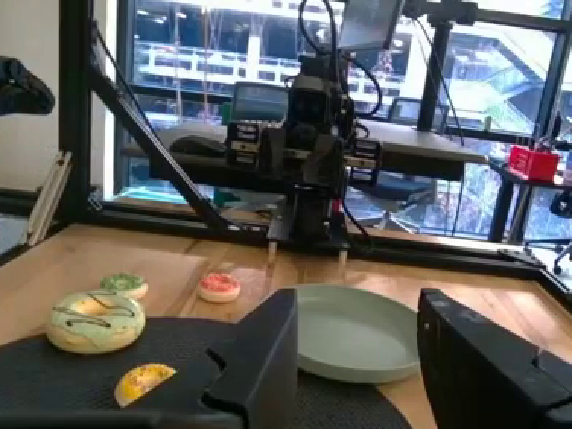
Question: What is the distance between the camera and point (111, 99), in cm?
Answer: 71.0 cm

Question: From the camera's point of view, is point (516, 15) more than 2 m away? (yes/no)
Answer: yes

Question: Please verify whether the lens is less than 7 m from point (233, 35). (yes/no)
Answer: yes

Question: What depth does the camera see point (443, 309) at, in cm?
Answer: 9.0 cm

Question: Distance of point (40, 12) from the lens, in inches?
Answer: 103.0 in

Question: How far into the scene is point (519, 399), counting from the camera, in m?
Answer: 0.060 m

